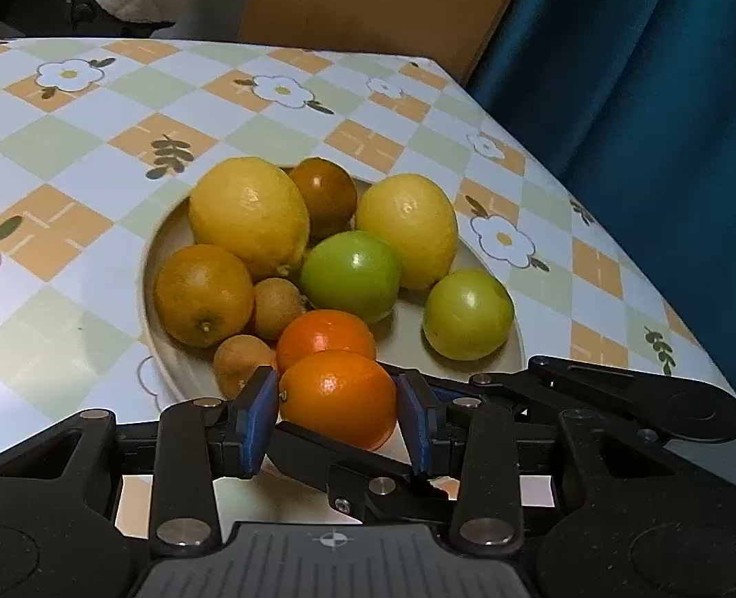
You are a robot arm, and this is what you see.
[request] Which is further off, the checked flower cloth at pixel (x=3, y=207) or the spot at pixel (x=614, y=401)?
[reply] checked flower cloth at pixel (x=3, y=207)
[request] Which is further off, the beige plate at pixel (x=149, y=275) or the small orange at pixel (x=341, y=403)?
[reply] beige plate
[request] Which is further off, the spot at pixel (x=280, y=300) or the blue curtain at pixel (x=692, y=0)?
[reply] blue curtain at pixel (x=692, y=0)
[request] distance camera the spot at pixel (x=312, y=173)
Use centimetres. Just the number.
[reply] 27.1
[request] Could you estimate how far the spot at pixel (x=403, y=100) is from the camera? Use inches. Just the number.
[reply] 18.9
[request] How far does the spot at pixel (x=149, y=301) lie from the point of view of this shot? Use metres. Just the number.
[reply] 0.204
